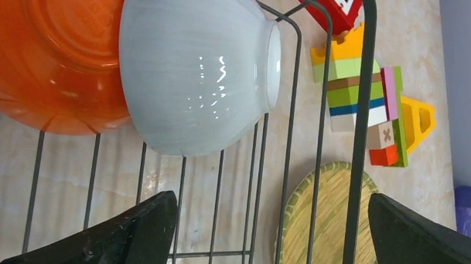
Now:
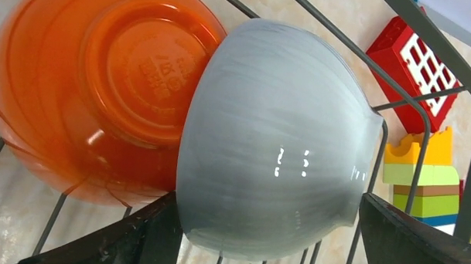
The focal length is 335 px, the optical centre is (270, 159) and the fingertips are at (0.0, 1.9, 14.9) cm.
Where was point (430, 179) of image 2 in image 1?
[353, 71]
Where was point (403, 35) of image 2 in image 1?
out of view
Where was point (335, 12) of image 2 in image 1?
out of view
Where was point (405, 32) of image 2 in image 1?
out of view
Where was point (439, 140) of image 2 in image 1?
[355, 35]
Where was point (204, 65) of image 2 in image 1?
[122, 1]
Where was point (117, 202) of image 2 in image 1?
[88, 130]
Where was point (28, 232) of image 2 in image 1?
[22, 169]
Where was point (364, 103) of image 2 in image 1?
[259, 12]
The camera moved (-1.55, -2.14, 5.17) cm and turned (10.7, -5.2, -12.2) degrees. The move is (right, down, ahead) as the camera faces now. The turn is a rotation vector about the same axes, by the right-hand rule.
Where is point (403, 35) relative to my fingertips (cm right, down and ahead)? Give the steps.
Same point in image 1: out of view, so can't triangulate
Estimated depth: about 28.5 cm
Right of the camera = (x - centre x) * depth / focal length = (403 - 270) * 28.5 / 335 = 11.3 cm
Down from the camera = (y - centre y) * depth / focal length = (35 - 159) * 28.5 / 335 = -10.5 cm
From the fingertips = (right, down, depth) - fingertips = (11.3, -10.5, 28.5) - (0.0, 1.9, 14.9) = (11.3, -12.4, 13.6) cm
Between the fingers? no
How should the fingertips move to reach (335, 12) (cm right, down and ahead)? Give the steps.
Same point in image 1: out of view, so can't triangulate
Estimated depth: about 28.2 cm
Right of the camera = (x - centre x) * depth / focal length = (335 - 270) * 28.2 / 335 = 5.5 cm
Down from the camera = (y - centre y) * depth / focal length = (12 - 159) * 28.2 / 335 = -12.4 cm
From the fingertips = (right, down, depth) - fingertips = (5.5, -12.4, 28.2) - (0.0, 1.9, 14.9) = (5.5, -14.3, 13.3) cm
Between the fingers? no
